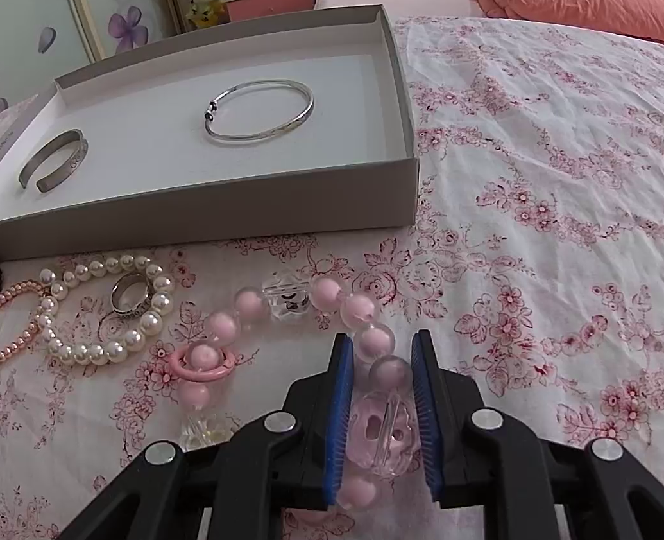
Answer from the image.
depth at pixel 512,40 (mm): 268
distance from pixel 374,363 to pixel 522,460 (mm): 68
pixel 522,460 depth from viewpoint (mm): 59
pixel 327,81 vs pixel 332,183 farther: pixel 327,81
